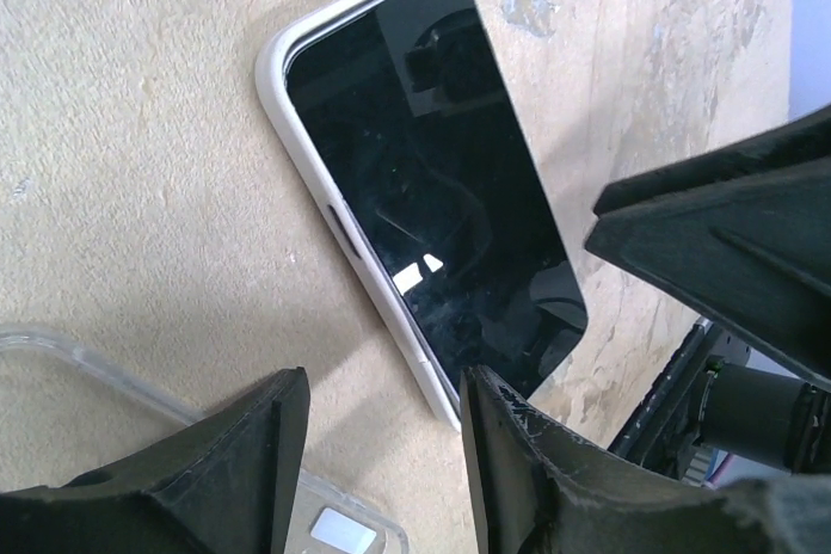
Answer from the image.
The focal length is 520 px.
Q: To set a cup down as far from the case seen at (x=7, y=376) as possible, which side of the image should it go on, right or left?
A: right
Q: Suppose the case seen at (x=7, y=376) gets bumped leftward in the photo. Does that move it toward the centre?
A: no
